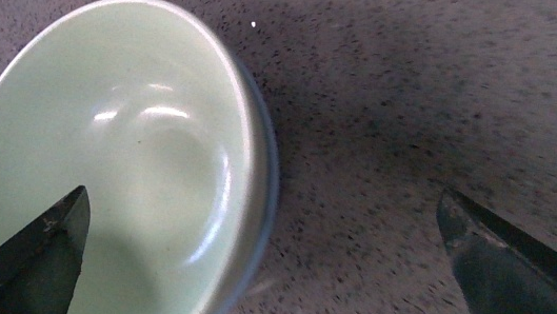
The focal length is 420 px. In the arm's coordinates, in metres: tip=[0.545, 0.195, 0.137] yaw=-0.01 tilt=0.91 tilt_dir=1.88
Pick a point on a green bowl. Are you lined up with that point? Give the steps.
Green bowl: pixel (125, 103)
Spot straight below the gripper: (318, 221)
Error right in the picture ≈ -0.094 m
Error up in the picture ≈ 0.059 m
Picture right, in the arm's axes = (cos(yaw), sin(yaw)) = (cos(-0.01), sin(-0.01)) = (1.000, -0.010)
Picture up, in the arm's axes = (-sin(yaw), cos(yaw)) = (0.010, 1.000)
Move = error right · picture right + error up · picture up = -0.094 · (1.000, -0.010) + 0.059 · (0.010, 1.000) = (-0.093, 0.060) m
Goal = tip + move = (0.545, 0.195) + (-0.093, 0.060) = (0.452, 0.255) m
Length of the move = √((-0.093)² + 0.060²) = 0.111 m
Lined up (within 0.02 m)? 0.111 ≥ 0.02, so no
